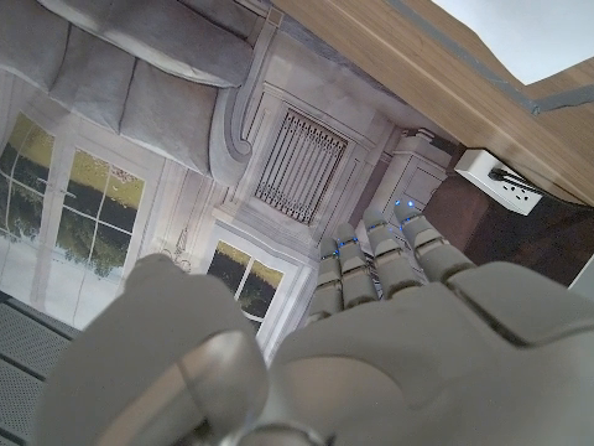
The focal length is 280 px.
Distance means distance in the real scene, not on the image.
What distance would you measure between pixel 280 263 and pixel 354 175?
253 millimetres

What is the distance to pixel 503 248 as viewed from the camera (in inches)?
22.90

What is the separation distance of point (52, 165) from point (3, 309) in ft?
3.961

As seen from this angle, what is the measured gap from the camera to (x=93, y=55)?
23.84 inches

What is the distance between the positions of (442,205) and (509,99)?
299 mm

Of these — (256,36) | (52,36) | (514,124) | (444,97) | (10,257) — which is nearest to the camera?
(514,124)

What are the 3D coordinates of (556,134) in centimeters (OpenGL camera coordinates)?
(29.4, 9.2, -29.1)

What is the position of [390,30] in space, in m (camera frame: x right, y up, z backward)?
(0.116, 0.217, -0.336)

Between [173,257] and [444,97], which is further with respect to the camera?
[173,257]

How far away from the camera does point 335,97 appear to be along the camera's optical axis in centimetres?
56.5

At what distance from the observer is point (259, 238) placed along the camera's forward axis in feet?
2.090

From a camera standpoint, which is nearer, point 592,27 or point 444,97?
point 592,27

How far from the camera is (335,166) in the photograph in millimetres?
596

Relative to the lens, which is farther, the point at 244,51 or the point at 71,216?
the point at 71,216

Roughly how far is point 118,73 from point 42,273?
480 mm

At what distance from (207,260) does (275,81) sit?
0.396 meters

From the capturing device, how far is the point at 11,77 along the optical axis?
26.71 inches

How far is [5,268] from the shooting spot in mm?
738

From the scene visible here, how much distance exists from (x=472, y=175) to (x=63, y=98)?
84.8cm

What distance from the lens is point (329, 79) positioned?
560mm

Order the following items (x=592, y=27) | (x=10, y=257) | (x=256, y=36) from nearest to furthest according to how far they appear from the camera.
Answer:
1. (x=592, y=27)
2. (x=256, y=36)
3. (x=10, y=257)

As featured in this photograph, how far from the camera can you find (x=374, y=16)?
33.3cm

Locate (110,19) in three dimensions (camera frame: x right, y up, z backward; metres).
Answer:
(-0.370, 0.375, -0.598)
